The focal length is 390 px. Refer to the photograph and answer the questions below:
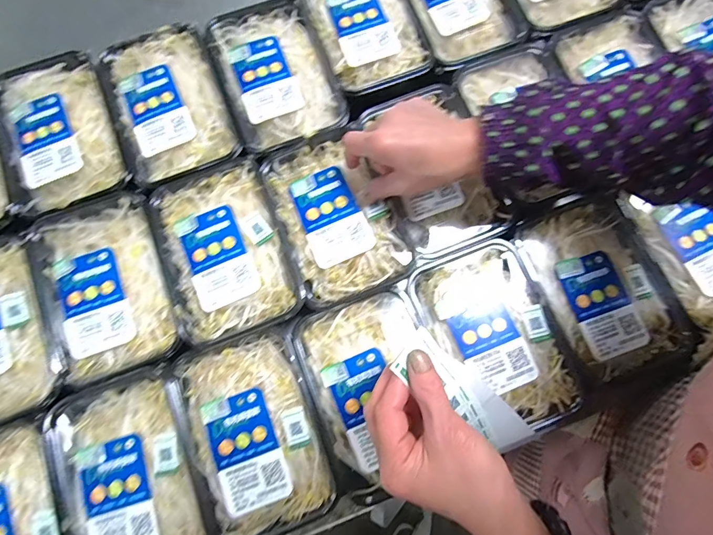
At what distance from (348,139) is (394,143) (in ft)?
0.175

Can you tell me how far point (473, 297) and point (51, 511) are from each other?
439mm

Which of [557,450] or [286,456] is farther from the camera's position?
[557,450]

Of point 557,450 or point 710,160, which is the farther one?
point 557,450

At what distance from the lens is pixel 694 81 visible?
26.4cm

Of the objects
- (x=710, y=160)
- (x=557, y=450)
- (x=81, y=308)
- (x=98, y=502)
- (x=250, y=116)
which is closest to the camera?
(x=710, y=160)

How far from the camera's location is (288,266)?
400 mm

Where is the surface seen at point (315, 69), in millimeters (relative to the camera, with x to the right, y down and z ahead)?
(-47, -229, 451)

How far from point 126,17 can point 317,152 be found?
0.375m

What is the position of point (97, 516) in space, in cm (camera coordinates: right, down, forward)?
(-22.9, 22.0, 34.5)

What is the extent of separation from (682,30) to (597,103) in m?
0.309

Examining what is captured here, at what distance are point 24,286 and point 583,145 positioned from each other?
534mm

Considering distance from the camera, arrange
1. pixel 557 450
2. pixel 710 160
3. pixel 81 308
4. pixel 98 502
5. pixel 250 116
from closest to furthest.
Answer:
1. pixel 710 160
2. pixel 98 502
3. pixel 81 308
4. pixel 250 116
5. pixel 557 450

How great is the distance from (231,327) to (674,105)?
403mm

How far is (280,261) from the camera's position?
399mm

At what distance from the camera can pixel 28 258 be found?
404 mm

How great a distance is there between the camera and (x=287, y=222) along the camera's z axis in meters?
0.412

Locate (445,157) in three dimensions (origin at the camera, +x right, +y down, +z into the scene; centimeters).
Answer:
(7.4, -9.1, 32.1)

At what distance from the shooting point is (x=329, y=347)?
38.7 centimetres

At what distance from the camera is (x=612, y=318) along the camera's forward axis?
38.3 centimetres

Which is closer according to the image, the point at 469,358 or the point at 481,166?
the point at 481,166

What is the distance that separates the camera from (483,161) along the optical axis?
31.1cm

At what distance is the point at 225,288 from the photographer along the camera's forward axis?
385 millimetres
